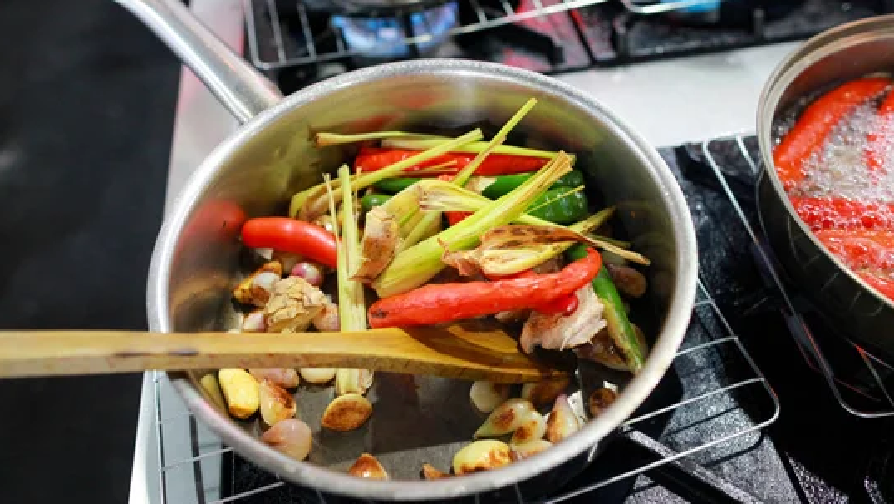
The distance between the lens and the green chili pepper at 614,315 is fifty centimetres.
Along the camera's viewing axis, pixel 697,479 is forty-eight centimetres out.
From the lens, the red chili pepper at 481,296 is about forty-eight centimetres away.
Measured from the camera, the garlic clove at 505,418 is forty-nine centimetres away.
Pixel 557,200 sits fifty-four centimetres from the camera.
Pixel 504,271 sits forty-eight centimetres from the camera.
Relative to the camera, pixel 402,321 sits at a depth of forty-eight centimetres.
